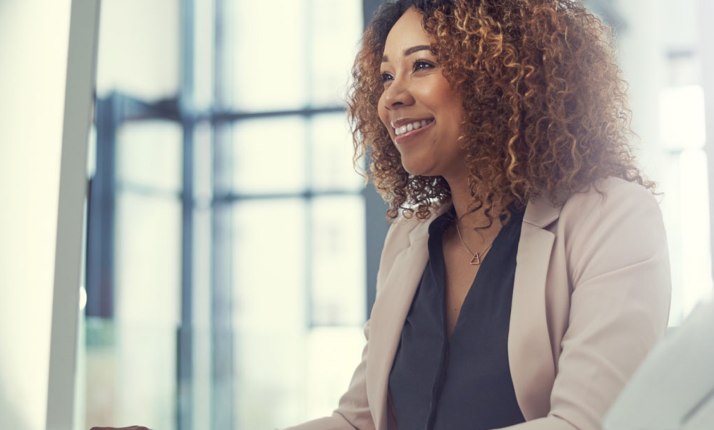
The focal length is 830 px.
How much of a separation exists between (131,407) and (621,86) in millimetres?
5001

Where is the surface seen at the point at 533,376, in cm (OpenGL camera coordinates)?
(27, -24, -125)

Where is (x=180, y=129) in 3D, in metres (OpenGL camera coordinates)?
(-1.42, 0.69, -6.73)

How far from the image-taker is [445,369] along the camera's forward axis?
4.58 feet

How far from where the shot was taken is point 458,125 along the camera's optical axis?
1608mm

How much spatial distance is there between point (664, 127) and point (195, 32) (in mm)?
3762

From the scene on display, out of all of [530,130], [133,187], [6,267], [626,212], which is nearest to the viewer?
[6,267]

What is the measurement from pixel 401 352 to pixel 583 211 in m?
0.42

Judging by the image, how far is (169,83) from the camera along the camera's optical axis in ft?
21.9

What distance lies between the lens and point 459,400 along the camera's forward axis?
1.36 meters

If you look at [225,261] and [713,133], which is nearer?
[713,133]

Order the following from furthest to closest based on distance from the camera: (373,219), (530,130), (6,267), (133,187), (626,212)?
(133,187) > (373,219) > (530,130) > (626,212) > (6,267)

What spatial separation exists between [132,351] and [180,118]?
6.32 ft

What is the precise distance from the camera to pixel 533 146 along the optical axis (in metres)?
1.48

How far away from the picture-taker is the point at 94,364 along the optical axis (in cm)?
554

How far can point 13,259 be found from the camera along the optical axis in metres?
0.65

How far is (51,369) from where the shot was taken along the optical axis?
62 centimetres

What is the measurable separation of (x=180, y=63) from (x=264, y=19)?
2.55 ft

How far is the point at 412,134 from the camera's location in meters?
1.62

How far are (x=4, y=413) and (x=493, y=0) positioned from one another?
4.14 ft

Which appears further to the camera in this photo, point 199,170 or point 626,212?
point 199,170

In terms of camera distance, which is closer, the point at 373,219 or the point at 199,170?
the point at 373,219

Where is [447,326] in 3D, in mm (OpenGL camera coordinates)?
(160, -196, -1463)
